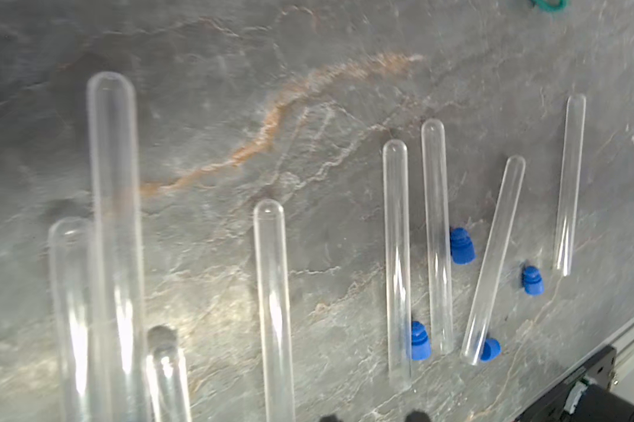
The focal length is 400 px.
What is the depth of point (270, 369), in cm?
20.6
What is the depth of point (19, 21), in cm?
12.4
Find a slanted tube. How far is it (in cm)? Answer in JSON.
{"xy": [514, 170], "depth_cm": 30.0}
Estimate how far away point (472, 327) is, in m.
0.304
